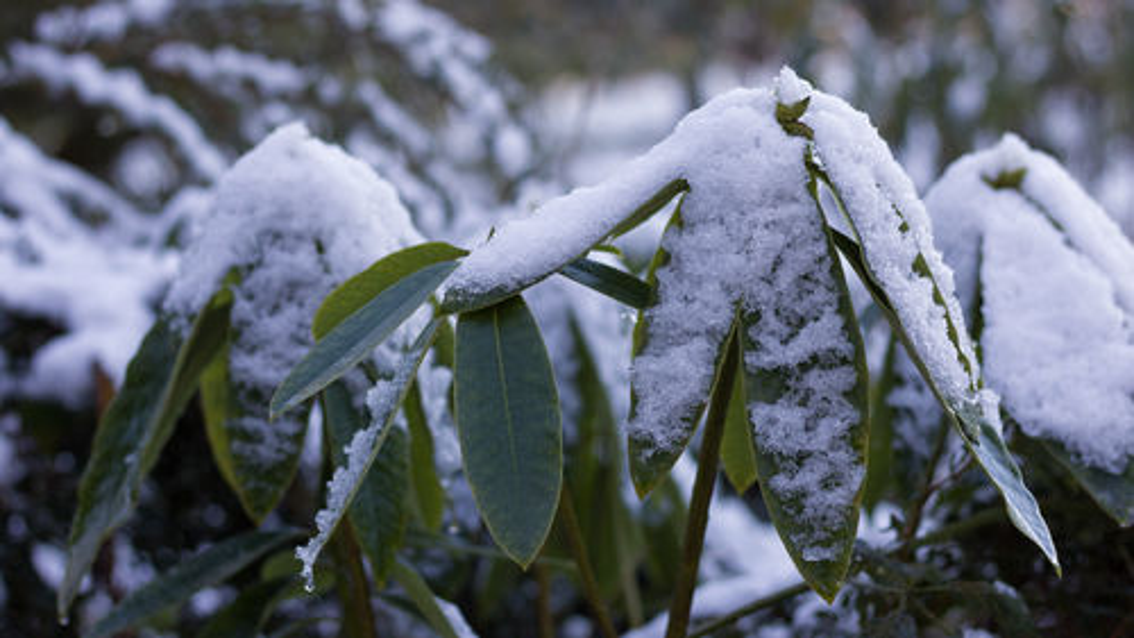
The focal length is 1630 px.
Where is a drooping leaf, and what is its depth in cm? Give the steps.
Position in the image: (960, 412)
Endpoints: (828, 185), (1055, 566)
Span in pixels = √((1055 − 828)² + (566 − 185)²) = 443 px
Real span ≈ 11.8 cm
Distance = focal length × real span / span in pixels = 1630 × 11.8 / 443 = 43.4 cm
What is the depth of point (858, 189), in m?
0.443
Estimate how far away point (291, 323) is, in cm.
53.4
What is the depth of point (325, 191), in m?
0.543
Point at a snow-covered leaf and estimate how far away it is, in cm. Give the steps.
Position in the image: (917, 294)
Endpoints: (822, 94), (1058, 566)
Span in pixels = √((1058 − 822)² + (566 − 94)²) = 528 px
Real span ≈ 14.4 cm
Distance = focal length × real span / span in pixels = 1630 × 14.4 / 528 = 44.5 cm
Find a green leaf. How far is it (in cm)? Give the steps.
Position in the image: (849, 446)
Endpoints: (813, 191), (826, 600)
Span in pixels = √((826 − 813)² + (600 − 191)²) = 409 px
Real span ≈ 10.9 cm
Distance = focal length × real span / span in pixels = 1630 × 10.9 / 409 = 43.4 cm
